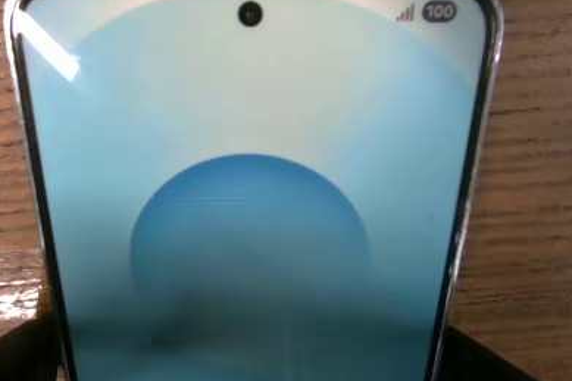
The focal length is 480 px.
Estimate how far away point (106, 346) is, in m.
0.086
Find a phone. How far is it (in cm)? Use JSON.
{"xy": [253, 103], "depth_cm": 7.0}
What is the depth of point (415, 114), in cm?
7.1
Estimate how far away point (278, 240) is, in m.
0.078
